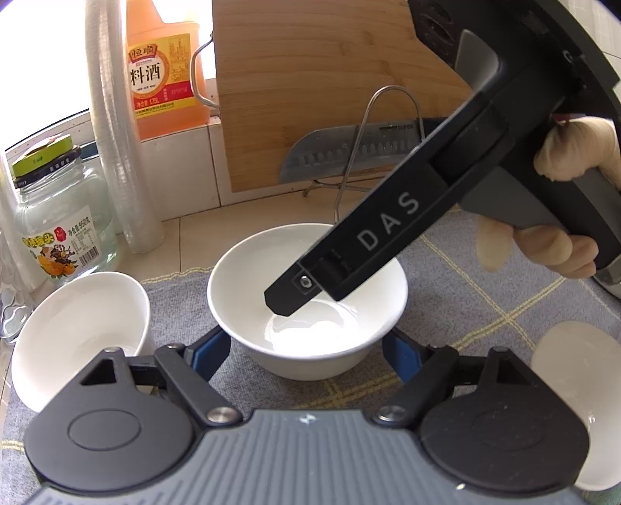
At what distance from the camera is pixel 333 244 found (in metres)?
0.084

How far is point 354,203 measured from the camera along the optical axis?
0.346 meters

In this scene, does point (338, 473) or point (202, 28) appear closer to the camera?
point (338, 473)

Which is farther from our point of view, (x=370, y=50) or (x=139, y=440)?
(x=370, y=50)

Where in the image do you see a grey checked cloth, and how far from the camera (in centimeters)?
(446, 280), 23.1 centimeters

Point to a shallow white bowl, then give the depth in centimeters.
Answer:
(311,330), 17.5 centimeters

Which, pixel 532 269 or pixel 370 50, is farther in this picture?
pixel 370 50

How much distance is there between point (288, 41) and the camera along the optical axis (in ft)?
0.763

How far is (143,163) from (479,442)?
321 mm

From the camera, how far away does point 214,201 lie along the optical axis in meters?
0.348

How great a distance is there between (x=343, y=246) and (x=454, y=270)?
0.200 metres

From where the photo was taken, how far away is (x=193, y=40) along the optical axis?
0.237m

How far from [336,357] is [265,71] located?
259mm

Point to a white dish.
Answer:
(575,389)

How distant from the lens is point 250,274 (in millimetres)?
183

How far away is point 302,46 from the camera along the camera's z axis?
23.8cm

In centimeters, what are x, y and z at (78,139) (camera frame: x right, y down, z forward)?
(-34.9, -18.5, 30.7)

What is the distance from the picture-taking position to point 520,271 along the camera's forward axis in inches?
9.22

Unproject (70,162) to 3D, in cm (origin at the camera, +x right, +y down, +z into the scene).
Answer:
(-22.0, -9.2, 18.9)

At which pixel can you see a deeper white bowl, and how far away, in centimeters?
(78, 330), 15.4 centimeters

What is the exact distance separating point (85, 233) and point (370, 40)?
0.364m
